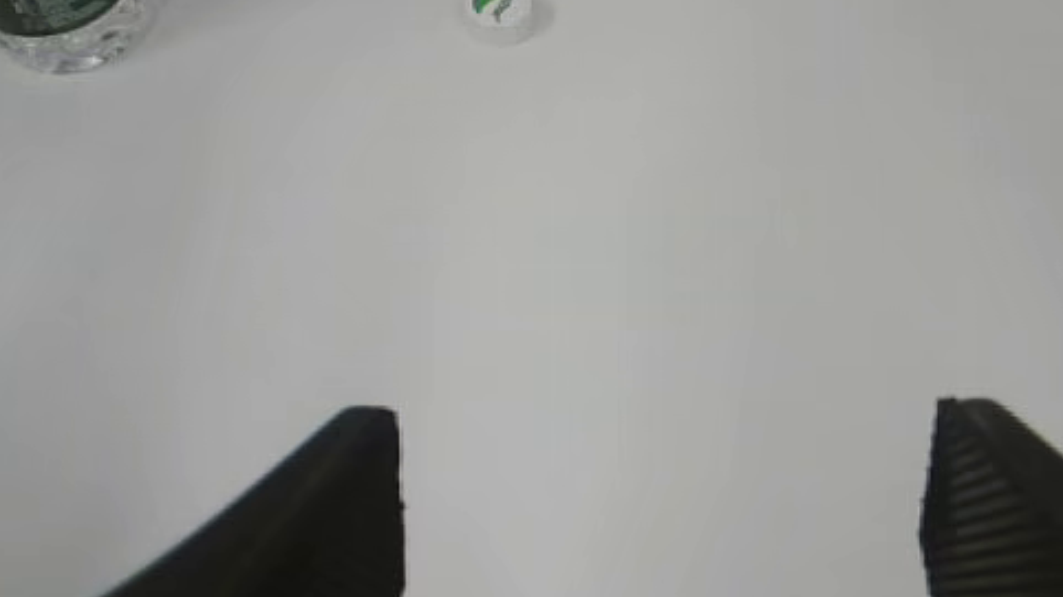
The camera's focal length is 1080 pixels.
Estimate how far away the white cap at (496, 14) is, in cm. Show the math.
Physical size ≈ 2.5 cm
Edge pixels: (468, 14), (532, 14)
Size in pixels = 532 - 468 = 64 px
Distance from the camera = focal length · physical size / size in pixels = 1080 · 2.5 / 64 = 42.2 cm
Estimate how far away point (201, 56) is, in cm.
42.4
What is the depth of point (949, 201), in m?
0.397
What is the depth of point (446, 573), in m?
0.313
